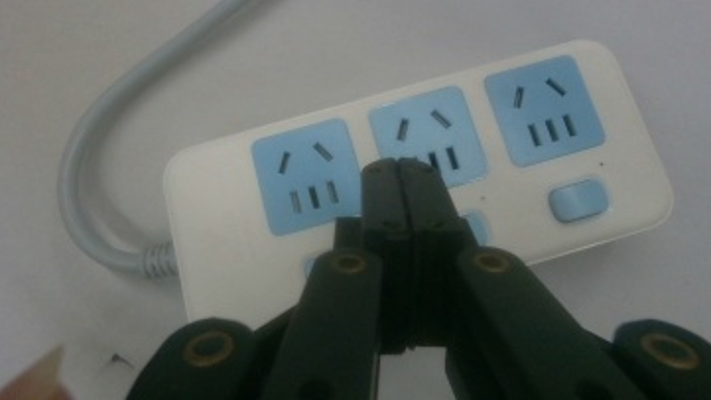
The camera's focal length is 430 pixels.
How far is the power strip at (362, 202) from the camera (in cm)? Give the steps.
Actual span ≈ 16.3 cm
Opposite edges: (177, 253), (645, 127)
Span in the image = √((645 - 177)² + (253 - 127)²) = 485 px
Depth = focal length · actual span / span in the image = 430 · 16.3 / 485 = 14.5 cm
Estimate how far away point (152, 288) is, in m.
0.167
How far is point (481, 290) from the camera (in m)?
0.063
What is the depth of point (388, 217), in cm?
8.4
